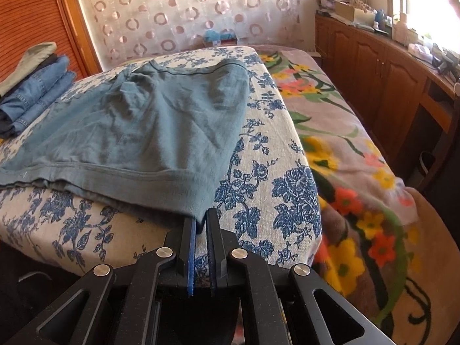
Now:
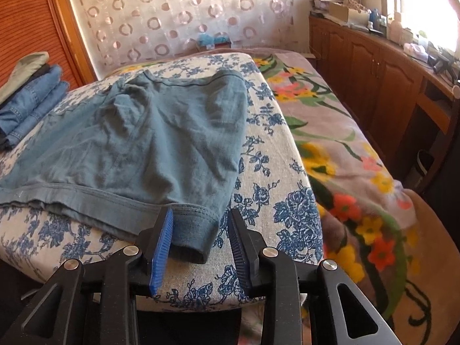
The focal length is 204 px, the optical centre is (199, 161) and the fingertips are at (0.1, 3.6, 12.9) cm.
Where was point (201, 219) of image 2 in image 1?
[198, 186]
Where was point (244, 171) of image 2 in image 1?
[243, 149]
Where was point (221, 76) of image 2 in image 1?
[224, 65]
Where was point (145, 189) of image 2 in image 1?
[145, 162]
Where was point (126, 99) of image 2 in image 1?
[131, 86]
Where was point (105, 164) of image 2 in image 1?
[109, 143]
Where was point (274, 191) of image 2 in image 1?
[273, 168]
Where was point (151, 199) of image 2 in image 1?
[150, 169]
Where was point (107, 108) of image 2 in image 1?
[113, 94]
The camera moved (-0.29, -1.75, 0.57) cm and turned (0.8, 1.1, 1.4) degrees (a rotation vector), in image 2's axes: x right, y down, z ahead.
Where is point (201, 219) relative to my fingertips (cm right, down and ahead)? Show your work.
Same point in image 1: (198, 186)
Lens distortion: small
Corrected for the turn = (198, 186) rotated by (-0.8, -1.1, -1.4) degrees = (195, 189)
Disparity in y = 189 - 219 = -30 px
Pixels from centre = 189 - 161 = 28 px
Depth = (focal length · move down - pixels from centre · move ahead) / disparity = (204 · (-1.75) - 28 · 0.57) / (-30) = (-357 - 15.96) / (-30) = -372.96 / (-30) = 12.4 cm
Right of the camera ≈ 0.1 cm
Down from the camera ≈ 3.7 cm
From the fingertips = (right, down, depth) - fingertips = (0.1, 3.7, 12.4) - (0.1, 3.6, 12.9) = (0.0, 0.1, -0.5) cm
Would the fingertips close on that exact spot? yes
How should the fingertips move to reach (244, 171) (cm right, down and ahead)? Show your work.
Same point in image 1: (243, 149)
Lens distortion: small
Corrected for the turn = (243, 149) rotated by (-0.8, -1.1, -1.4) degrees = (239, 151)
Disparity in y = 151 - 171 = -20 px
Pixels from centre = 151 - 161 = -10 px
Depth = (focal length · move down - pixels from centre · move ahead) / disparity = (204 · (-1.75) - (-10) · 0.57) / (-20) = (-357 - (-5.7)) / (-20) = -351.3 / (-20) = 17.6 cm
Right of the camera = (x - centre x) · depth / focal length = (244 - 199) · 17.6 / 204 = 3.9 cm
Down from the camera = (y - centre y) · depth / focal length = (171 - 161) · 17.6 / 204 = 0.9 cm
From the fingertips = (right, down, depth) - fingertips = (3.9, 0.9, 17.6) - (0.1, 3.6, 12.9) = (3.8, -2.7, 4.7) cm
Would the fingertips close on that exact spot? no
